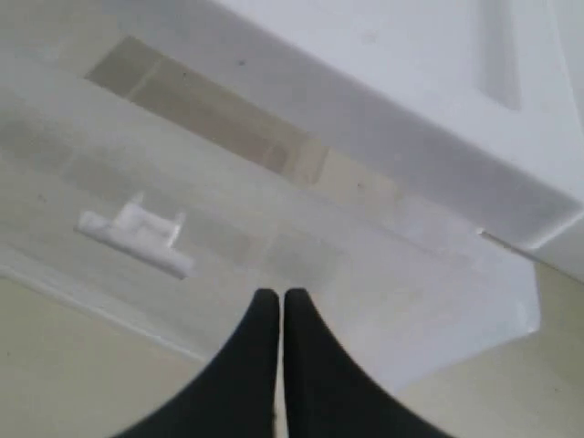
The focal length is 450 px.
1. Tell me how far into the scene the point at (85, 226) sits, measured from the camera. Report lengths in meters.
Roughly 0.295 m.
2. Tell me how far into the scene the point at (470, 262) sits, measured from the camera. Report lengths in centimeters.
Roughly 42.7 cm.
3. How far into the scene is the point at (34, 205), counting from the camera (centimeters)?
Roughly 29.1 cm.
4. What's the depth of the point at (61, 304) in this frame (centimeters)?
Roughly 26.8 cm.
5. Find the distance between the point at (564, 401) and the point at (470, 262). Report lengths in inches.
Roughly 5.2 in.
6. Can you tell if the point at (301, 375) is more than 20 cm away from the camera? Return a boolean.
False
